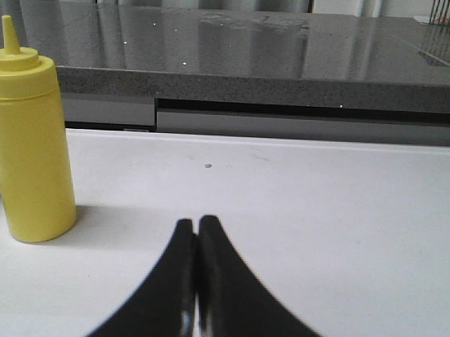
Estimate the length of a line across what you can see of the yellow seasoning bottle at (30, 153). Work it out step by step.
Actual size ≈ 19.7 cm
Opposite edges: (4, 15), (47, 239)
Size in the image = sqrt((47 - 4)^2 + (239 - 15)^2) = 228 px
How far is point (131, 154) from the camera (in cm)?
54.2
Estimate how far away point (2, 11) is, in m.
0.942
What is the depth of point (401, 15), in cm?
108.8
